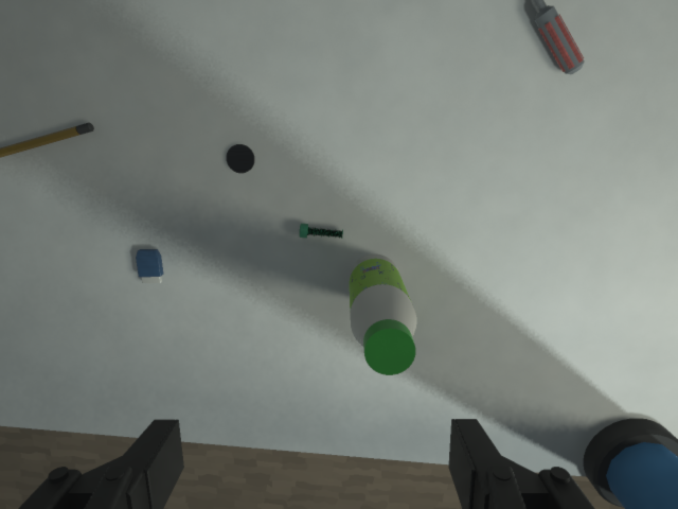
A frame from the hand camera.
Tell me the distance from the viewpoint to the coin at (241, 158). (Unit: cm) Round it. -> 36
In the approach direction, what's the distance between the fingertips and pixel (655, 221), in cm? Round it. -> 24
How far does the hand have to reach forward to get level with the bolt at (318, 231), in cm? Round it. -> 23
Looking at the fingertips, which is closer: the pencil at (47, 139) or the bottle at (381, 314)? -> bottle
Does the hand's line of travel pass the bolt at (318, 231) at a distance of 4 cm or less? True or false? -> True.
